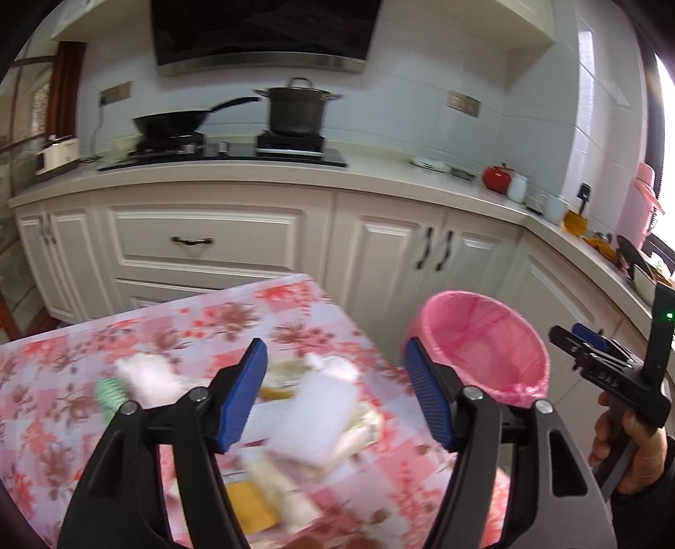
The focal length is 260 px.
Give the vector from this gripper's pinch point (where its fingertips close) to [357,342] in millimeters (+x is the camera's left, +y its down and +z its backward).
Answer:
(-34, 67, -269)

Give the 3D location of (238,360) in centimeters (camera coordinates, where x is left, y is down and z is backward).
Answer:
(13.7, 11.5, -33.4)

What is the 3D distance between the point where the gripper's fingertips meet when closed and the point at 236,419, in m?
0.066

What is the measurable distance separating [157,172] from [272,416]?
24.08 inches

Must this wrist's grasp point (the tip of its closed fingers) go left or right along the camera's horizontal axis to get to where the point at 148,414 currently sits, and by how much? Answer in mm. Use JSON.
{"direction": "left", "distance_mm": 64}

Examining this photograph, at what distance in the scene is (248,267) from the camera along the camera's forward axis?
697 millimetres

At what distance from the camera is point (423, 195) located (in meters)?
0.579

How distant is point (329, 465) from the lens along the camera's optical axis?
7.54 inches

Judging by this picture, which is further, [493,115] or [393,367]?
[493,115]

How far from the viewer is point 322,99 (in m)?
0.667

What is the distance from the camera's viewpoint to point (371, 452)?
24.8 centimetres

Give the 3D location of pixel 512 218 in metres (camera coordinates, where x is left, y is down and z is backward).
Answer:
(-0.514, -0.173, -0.619)

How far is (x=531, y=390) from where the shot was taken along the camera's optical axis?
24.0 cm

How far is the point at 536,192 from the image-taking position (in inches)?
31.21

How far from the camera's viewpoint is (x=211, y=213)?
23.63 inches

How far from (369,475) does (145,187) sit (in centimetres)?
77.2

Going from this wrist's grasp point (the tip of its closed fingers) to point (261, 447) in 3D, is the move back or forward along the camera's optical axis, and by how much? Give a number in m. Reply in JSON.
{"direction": "forward", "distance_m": 0.081}

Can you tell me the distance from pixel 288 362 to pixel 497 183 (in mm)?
1057

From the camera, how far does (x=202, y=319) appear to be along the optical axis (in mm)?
387

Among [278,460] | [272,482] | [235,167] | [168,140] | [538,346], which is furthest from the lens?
[168,140]

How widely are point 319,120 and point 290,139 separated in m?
0.121

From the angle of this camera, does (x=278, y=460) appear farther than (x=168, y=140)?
No

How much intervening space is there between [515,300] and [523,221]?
0.827 feet

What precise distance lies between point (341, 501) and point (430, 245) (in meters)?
0.642

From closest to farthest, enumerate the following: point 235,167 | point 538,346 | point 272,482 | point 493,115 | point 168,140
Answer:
1. point 272,482
2. point 538,346
3. point 235,167
4. point 168,140
5. point 493,115

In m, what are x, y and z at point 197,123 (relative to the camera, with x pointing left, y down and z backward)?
(0.483, -0.539, -0.695)
